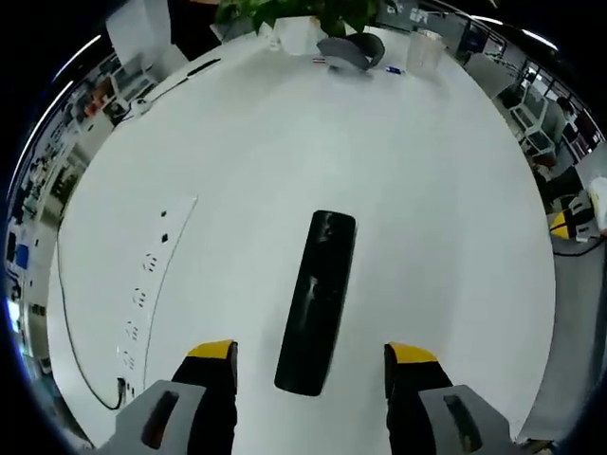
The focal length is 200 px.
[request] the black remote control at (318, 300) how wide
[millimeters] Tell me briefly.
[reply] Probably around 39 mm.
[request] Depth reading at the white bench at (427, 209)? [millimeters] Tell me briefly.
[reply] Its depth is about 183 mm.
